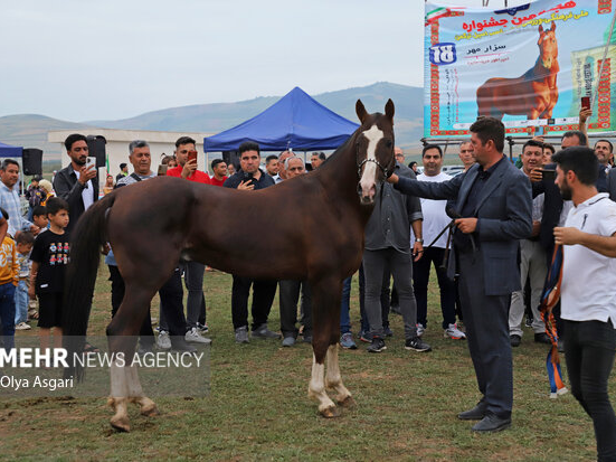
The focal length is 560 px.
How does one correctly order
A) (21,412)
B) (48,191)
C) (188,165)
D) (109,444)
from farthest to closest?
(48,191)
(188,165)
(21,412)
(109,444)

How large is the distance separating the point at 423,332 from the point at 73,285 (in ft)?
15.7

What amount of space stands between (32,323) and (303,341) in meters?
4.40

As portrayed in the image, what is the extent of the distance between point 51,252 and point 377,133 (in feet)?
12.3

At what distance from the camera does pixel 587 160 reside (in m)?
3.44

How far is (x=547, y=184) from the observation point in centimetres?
703

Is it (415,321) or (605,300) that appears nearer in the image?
(605,300)

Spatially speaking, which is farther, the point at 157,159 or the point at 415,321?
the point at 157,159

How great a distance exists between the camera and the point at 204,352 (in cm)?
687

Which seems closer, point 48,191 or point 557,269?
point 557,269

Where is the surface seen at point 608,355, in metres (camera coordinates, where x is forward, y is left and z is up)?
(3.33, -1.78, -0.74)

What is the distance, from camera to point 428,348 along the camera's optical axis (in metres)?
6.91

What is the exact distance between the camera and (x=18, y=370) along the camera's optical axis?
609 centimetres

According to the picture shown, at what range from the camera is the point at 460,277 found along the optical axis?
476cm

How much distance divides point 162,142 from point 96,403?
39.2 meters

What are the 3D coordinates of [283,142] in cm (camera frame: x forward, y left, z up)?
(1184, 52, 186)

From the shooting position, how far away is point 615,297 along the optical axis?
3336 mm

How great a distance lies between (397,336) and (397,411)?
2.97m

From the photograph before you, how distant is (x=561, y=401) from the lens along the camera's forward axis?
16.4 feet

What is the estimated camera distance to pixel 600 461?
131 inches

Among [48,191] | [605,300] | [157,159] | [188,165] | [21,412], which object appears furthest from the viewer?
[157,159]

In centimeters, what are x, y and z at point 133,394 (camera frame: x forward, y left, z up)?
(471, 146, -137)

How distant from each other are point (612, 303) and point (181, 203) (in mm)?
3232
